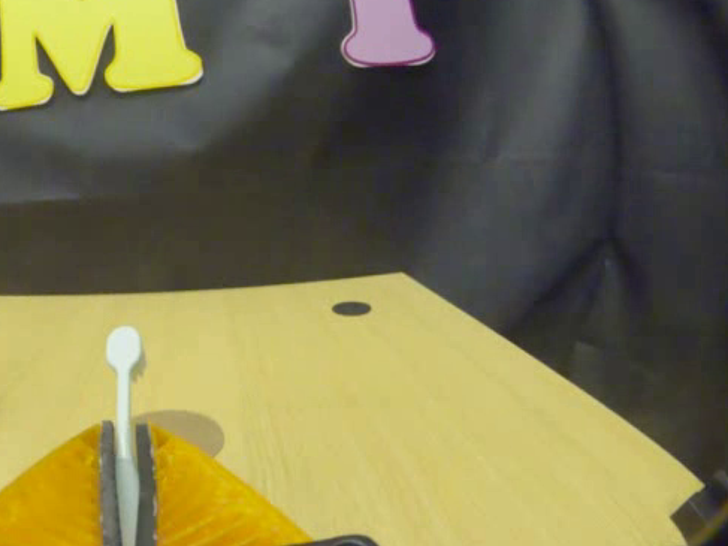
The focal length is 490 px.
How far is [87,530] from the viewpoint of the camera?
77 mm

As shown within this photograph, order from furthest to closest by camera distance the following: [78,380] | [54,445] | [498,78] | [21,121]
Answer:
[498,78] > [21,121] > [78,380] > [54,445]

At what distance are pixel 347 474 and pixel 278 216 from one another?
502 millimetres

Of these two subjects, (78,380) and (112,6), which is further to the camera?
(112,6)

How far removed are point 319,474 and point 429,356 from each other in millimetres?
217

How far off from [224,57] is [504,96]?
0.46 metres

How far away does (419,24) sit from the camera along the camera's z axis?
66.6cm

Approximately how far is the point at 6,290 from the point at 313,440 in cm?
62.1

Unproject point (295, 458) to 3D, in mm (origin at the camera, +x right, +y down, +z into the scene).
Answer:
(-36, 150, 325)

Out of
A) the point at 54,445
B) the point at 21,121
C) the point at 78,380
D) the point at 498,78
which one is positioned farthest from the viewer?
the point at 498,78

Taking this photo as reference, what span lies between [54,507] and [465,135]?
75.7 cm

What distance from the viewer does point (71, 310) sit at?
1.939 ft

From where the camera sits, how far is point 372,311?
628 millimetres

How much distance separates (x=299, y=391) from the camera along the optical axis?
0.42 metres

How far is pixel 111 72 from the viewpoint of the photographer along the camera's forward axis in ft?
1.97

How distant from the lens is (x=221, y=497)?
0.10 meters

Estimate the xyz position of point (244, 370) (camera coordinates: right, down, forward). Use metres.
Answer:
(-0.111, 0.109, 0.456)

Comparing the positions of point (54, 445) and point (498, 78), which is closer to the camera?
point (54, 445)

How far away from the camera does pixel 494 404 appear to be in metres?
0.40

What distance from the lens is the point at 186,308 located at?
62.6 centimetres

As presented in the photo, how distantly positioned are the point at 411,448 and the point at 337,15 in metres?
0.65

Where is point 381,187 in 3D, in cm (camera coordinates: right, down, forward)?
(3.2, -14.5, 74.5)
